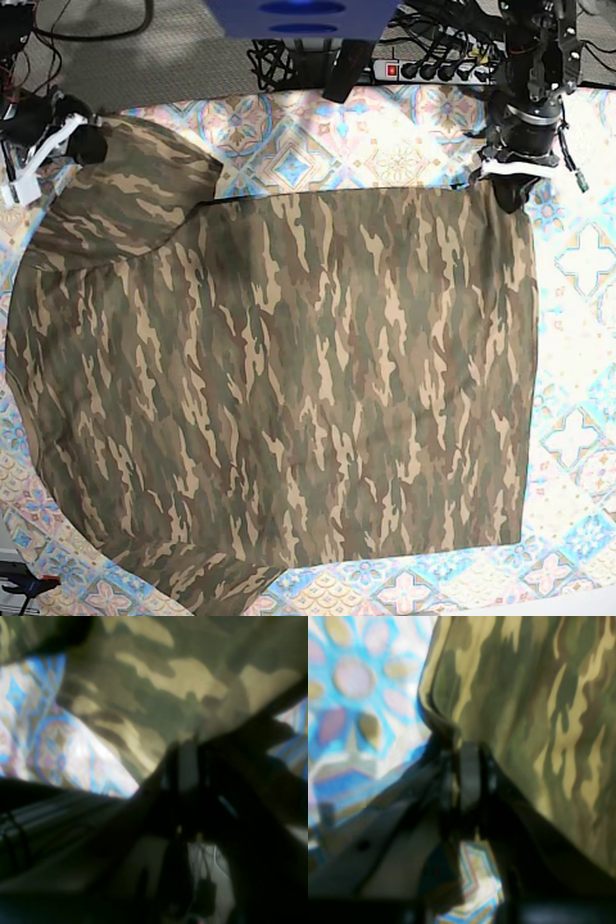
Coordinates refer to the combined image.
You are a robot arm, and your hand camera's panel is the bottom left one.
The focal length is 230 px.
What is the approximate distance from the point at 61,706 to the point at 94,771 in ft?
0.222

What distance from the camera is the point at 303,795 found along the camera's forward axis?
4.62 inches

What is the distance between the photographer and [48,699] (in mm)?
235

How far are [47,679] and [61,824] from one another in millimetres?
177

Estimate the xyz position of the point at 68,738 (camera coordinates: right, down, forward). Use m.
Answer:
(-0.075, -0.029, 0.229)

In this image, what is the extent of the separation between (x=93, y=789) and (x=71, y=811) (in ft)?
0.443

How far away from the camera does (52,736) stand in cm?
24.2

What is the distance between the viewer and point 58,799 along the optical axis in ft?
1.155

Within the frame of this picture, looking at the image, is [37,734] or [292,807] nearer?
[292,807]

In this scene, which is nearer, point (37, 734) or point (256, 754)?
point (256, 754)

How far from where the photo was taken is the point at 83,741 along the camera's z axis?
0.712ft

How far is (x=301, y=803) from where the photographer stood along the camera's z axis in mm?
119

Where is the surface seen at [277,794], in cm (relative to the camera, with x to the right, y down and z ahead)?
(7.1, 1.4, 12.6)

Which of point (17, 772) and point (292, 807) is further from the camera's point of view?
point (17, 772)

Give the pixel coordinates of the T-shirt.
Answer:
[160,680]

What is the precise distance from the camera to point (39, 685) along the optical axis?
0.239 metres

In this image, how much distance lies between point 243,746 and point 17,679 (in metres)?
0.237

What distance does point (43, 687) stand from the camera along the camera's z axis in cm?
23.7
